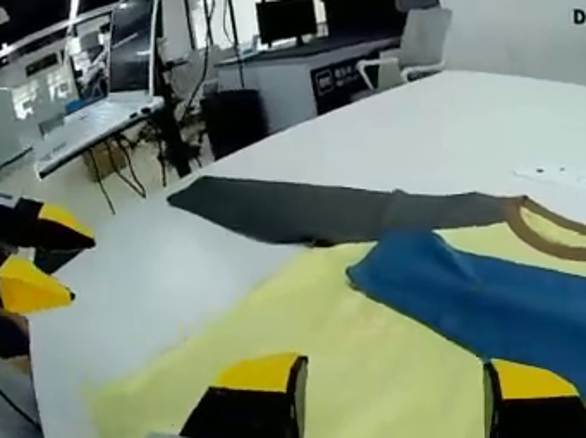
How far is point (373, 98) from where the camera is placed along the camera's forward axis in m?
0.80

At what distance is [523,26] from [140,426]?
2759 millimetres

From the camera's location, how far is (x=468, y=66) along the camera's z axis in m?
2.32

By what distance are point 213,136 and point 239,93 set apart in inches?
16.23

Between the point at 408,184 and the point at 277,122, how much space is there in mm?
2190

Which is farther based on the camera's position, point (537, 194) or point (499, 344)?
point (537, 194)

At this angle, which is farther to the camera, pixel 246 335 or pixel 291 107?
pixel 291 107

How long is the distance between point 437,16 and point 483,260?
2057 mm

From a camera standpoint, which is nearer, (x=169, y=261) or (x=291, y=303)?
(x=291, y=303)

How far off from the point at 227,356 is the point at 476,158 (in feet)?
1.27

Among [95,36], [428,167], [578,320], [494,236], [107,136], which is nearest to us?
[578,320]

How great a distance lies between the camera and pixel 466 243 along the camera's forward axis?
11.48 inches

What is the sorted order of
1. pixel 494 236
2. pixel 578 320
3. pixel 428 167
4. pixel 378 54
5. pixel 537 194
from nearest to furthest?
pixel 578 320, pixel 494 236, pixel 537 194, pixel 428 167, pixel 378 54

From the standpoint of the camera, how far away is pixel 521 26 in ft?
6.15

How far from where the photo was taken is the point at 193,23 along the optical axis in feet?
17.80

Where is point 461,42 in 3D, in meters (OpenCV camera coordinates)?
(1.193, -1.330, 2.254)

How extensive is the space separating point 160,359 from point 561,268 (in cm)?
33.0

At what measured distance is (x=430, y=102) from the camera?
70.4 centimetres

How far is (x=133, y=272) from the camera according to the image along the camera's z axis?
0.39 meters

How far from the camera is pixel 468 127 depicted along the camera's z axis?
0.53m

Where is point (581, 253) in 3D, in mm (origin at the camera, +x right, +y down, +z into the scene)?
(239, 34, 235)

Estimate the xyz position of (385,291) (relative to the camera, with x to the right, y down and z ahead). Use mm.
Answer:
(69, 56, 268)

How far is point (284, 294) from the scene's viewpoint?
299 millimetres
